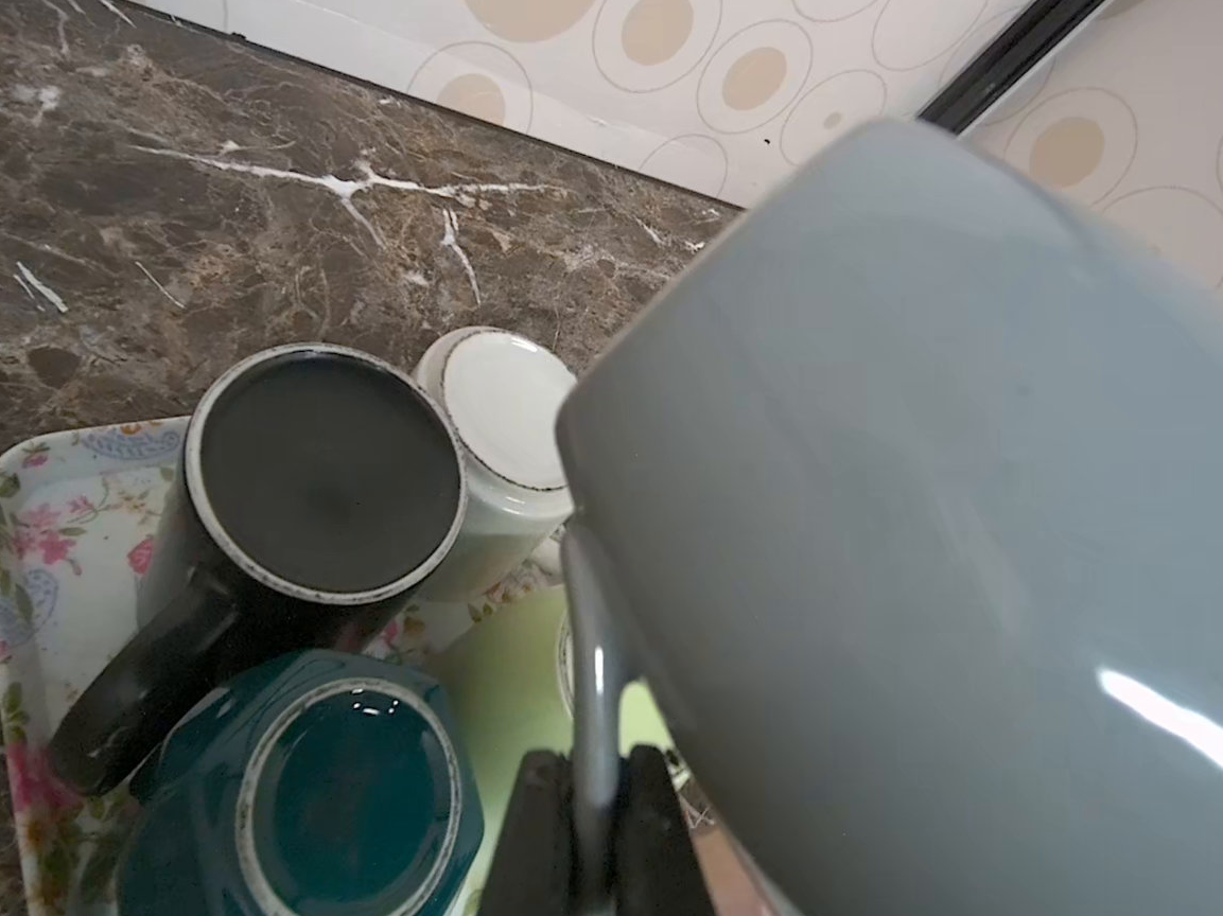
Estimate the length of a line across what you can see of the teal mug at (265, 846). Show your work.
Real size ≈ 6.6 cm
Edge pixels: (139, 820), (458, 888)
Apparent size = sqrt((458 - 139)^2 + (888 - 820)^2) = 326 px
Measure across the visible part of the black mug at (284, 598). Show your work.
Real size ≈ 6.3 cm
Edge pixels: (156, 543), (371, 636)
Apparent size = sqrt((371 - 156)^2 + (636 - 543)^2) = 234 px
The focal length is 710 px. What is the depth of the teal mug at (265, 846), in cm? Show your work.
Depth = focal length * real size / apparent size = 710 * 6.6 / 326 = 14.4 cm
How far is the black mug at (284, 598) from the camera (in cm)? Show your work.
Depth = focal length * real size / apparent size = 710 * 6.3 / 234 = 19.1 cm
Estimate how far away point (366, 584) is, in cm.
19.0
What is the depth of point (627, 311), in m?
0.499
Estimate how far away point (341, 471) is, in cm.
20.5
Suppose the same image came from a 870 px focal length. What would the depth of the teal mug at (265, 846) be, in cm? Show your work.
Depth = focal length * real size / apparent size = 870 * 6.6 / 326 = 17.6 cm
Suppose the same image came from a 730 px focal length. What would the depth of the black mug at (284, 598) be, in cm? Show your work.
Depth = focal length * real size / apparent size = 730 * 6.3 / 234 = 19.7 cm
